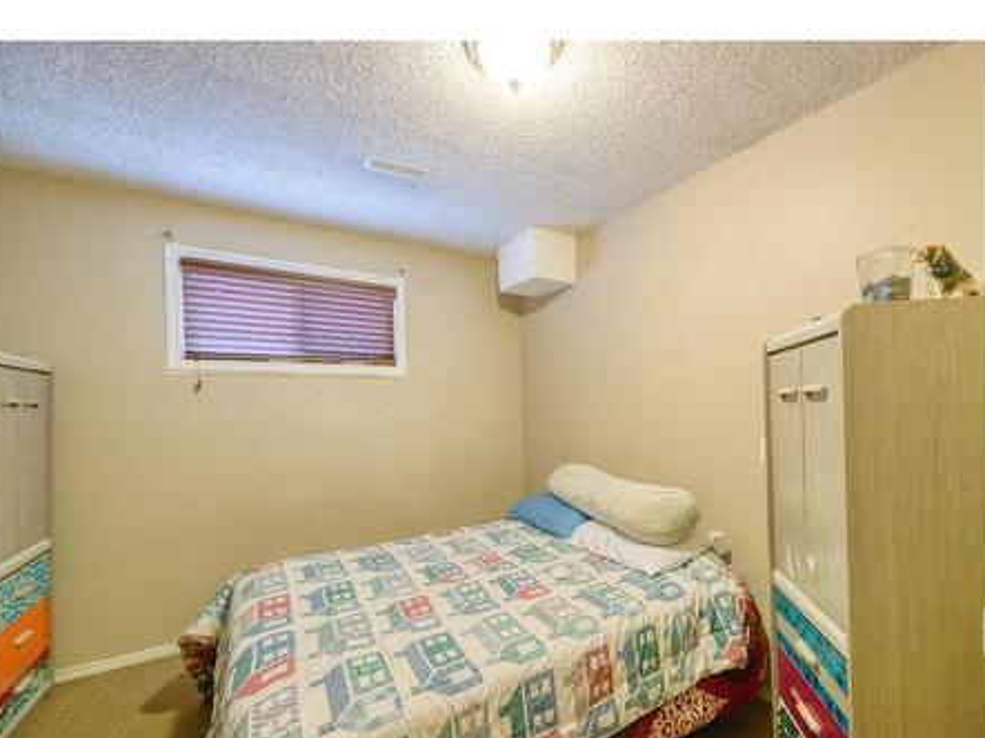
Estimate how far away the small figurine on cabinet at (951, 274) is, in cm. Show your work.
Endpoints: (928, 244), (961, 297)
Actual size: about 15.4 cm
Size in pixels = sqrt((961 - 928)^2 + (297 - 244)^2) = 62 px
Focal length: about 440 px
Distance = focal length * actual size / size in pixels = 440 * 15.4 / 62 = 109.3 cm
